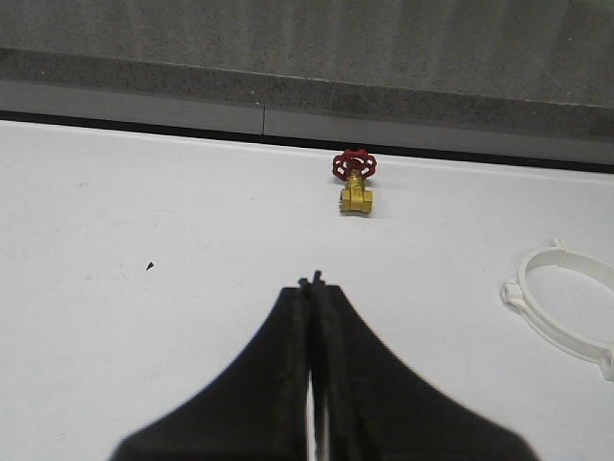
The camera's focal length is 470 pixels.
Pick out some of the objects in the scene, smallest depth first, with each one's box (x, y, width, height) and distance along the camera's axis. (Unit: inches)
white plastic ring: [501, 239, 113, 142]; 17.0 in
brass valve: [333, 149, 44, 64]; 21.5 in

